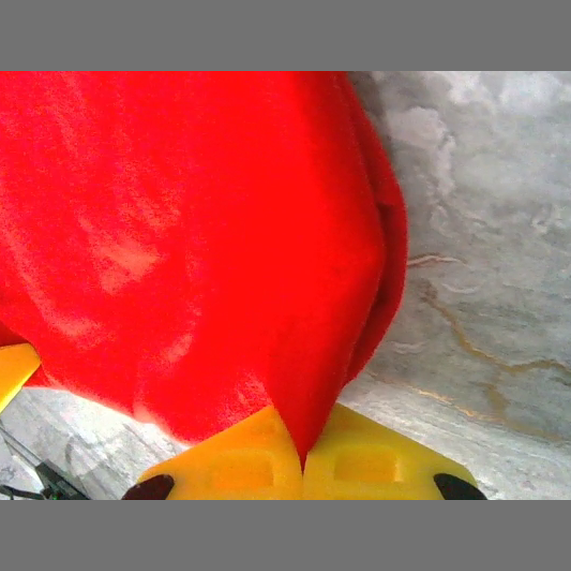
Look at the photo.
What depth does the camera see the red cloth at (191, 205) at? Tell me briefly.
11.4 centimeters or so.
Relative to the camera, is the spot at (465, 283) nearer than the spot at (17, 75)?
yes
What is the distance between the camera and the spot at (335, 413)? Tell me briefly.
Its depth is about 8.7 centimeters.
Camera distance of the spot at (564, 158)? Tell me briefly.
Somewhere near 6.2 centimeters.
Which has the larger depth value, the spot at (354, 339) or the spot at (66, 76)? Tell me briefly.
The farther one is the spot at (66, 76).
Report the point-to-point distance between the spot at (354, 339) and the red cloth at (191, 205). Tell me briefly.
Estimated: 5.8 centimeters.
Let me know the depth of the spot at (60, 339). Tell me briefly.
I'd say 22.1 centimeters.
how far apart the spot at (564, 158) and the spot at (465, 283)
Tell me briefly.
roughly 2.8 centimeters
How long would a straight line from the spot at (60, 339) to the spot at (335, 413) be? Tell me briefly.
18.5 centimeters
